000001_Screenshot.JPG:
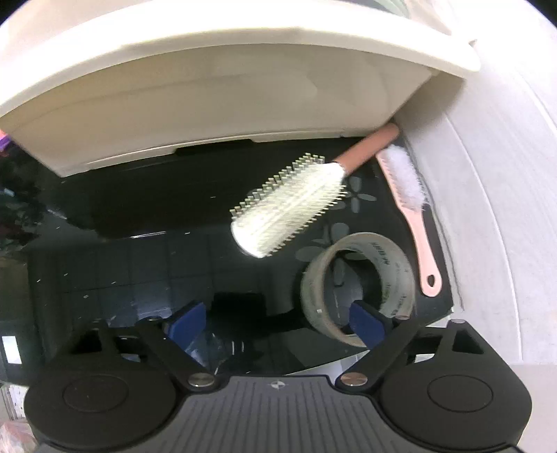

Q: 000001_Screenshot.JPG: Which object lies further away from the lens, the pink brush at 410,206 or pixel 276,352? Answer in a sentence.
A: Between the pink brush at 410,206 and pixel 276,352, the more distant from the lens is the pink brush at 410,206.
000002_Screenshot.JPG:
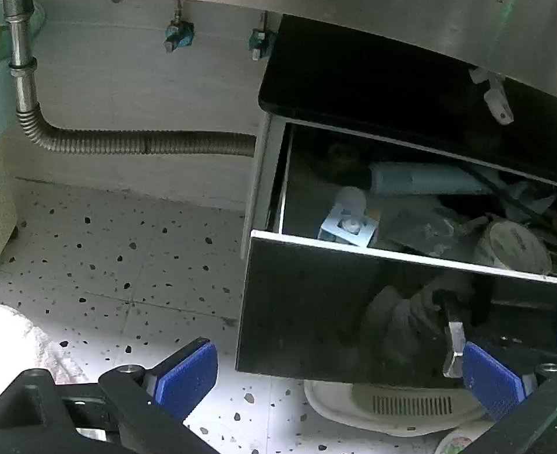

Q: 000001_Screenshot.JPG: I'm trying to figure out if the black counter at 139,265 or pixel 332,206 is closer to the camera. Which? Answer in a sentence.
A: Comparing the black counter at 139,265 and pixel 332,206, the smaller distance from the camera belongs to the black counter at 139,265.
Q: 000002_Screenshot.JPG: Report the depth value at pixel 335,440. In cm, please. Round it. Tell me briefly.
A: The camera is separated from pixel 335,440 by 71 cm.
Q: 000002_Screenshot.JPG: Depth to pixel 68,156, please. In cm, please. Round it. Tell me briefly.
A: The distance between the lens and pixel 68,156 is 95 cm.
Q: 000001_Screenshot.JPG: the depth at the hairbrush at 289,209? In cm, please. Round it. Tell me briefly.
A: The depth of the hairbrush at 289,209 is 20 cm.
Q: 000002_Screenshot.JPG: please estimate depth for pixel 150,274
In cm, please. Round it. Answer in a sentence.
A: The distance from the camera to pixel 150,274 comes out to 89 cm.
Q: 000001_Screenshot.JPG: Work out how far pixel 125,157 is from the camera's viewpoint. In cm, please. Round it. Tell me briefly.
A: The camera is separated from pixel 125,157 by 20 cm.
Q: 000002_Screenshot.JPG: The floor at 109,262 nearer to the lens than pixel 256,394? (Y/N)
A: N
